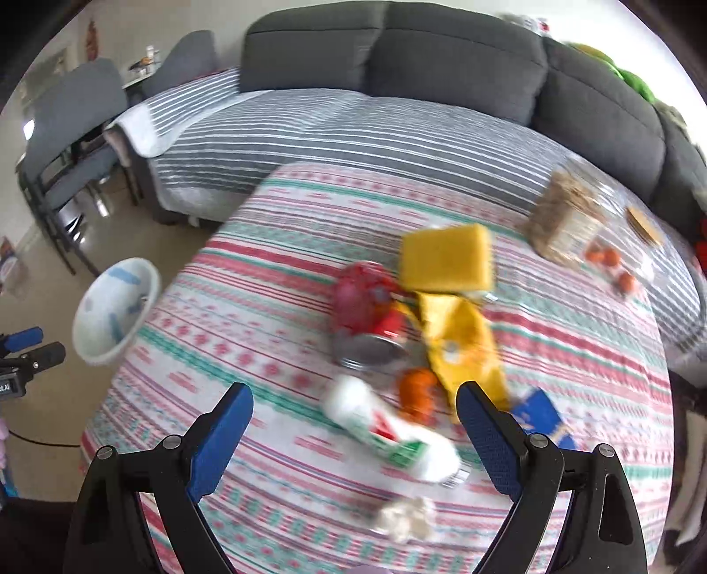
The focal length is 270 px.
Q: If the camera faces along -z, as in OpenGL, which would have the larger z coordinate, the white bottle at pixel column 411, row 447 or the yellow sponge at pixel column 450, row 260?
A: The white bottle.
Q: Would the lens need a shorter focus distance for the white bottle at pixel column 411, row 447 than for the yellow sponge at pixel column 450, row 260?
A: Yes.
